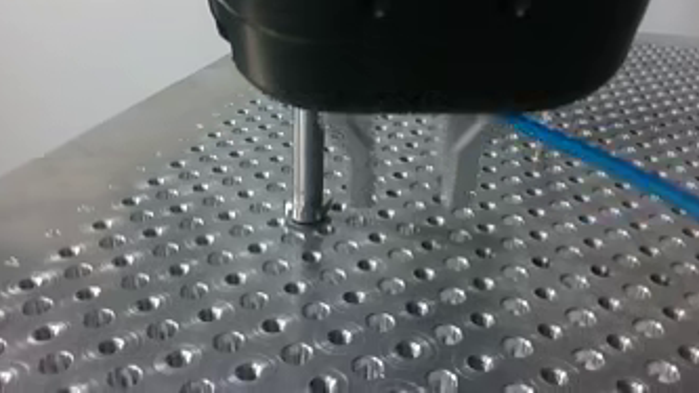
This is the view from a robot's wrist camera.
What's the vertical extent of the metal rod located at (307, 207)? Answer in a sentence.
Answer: Its top is 1.7 inches up.
